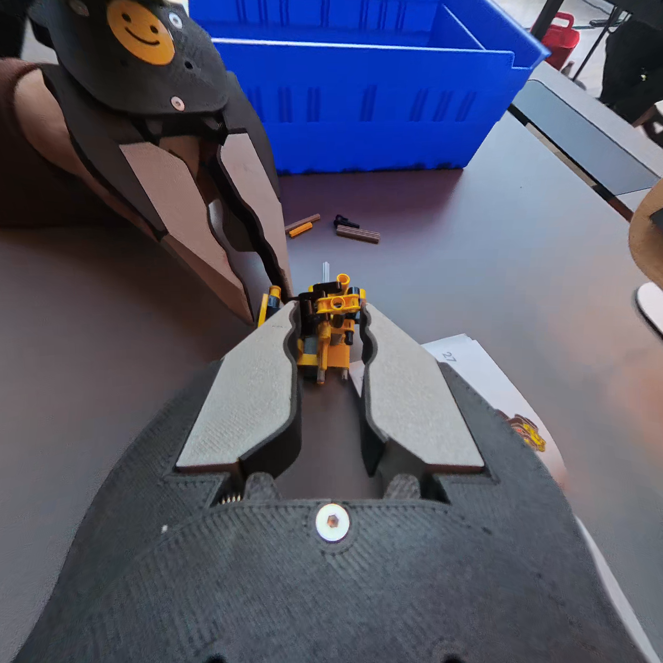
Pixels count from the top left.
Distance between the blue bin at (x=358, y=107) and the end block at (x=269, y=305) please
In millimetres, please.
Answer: 194
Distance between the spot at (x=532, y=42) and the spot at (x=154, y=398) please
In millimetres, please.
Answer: 399
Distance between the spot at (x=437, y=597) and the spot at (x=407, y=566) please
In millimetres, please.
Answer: 5
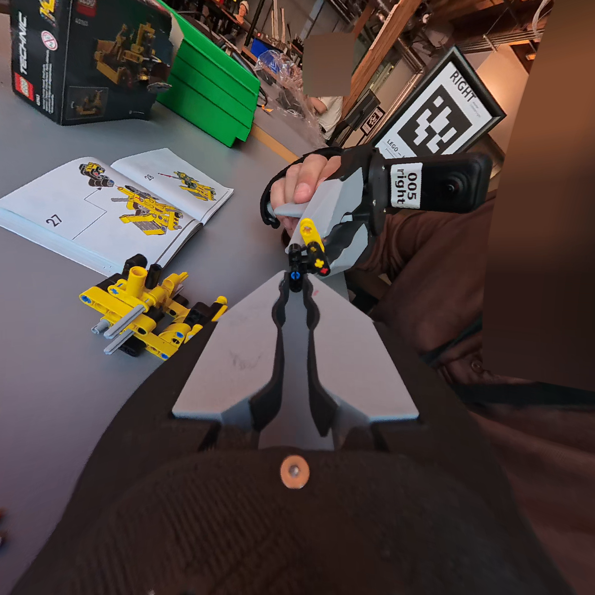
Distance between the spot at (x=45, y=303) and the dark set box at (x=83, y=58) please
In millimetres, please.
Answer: 242
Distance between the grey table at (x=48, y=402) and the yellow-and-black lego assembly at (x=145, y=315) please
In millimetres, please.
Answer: 57
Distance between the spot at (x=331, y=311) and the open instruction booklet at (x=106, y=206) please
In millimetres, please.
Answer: 205
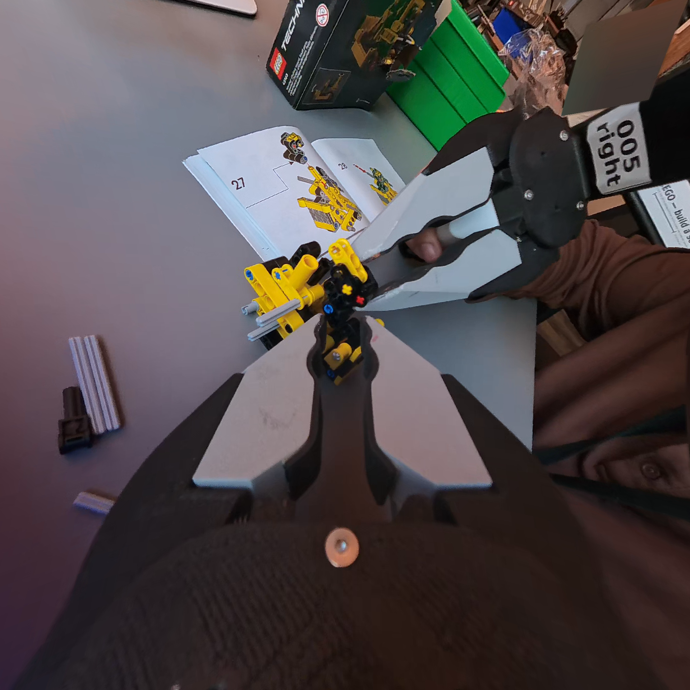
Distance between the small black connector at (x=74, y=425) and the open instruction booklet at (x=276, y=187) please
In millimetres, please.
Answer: 171
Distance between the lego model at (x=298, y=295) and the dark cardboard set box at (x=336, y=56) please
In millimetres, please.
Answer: 248
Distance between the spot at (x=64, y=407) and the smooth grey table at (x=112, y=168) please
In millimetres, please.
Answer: 126
